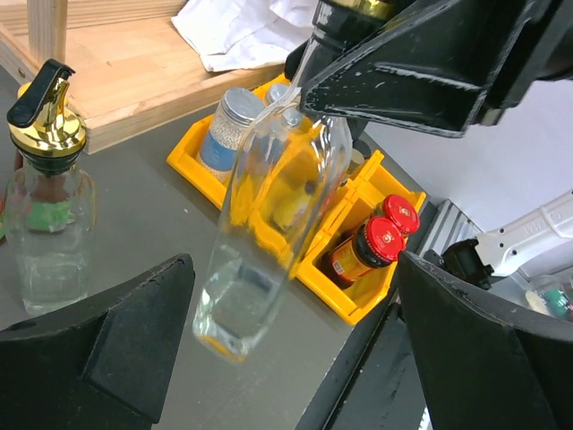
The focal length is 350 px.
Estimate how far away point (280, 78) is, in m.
0.658
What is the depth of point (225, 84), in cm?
62.2
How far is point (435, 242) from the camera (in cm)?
75.5
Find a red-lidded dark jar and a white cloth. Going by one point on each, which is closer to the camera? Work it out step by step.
Red-lidded dark jar: at (372, 248), depth ≈ 45.5 cm
White cloth: at (234, 33), depth ≈ 72.9 cm
Depths: 45.5 < 72.9
Closer: red-lidded dark jar
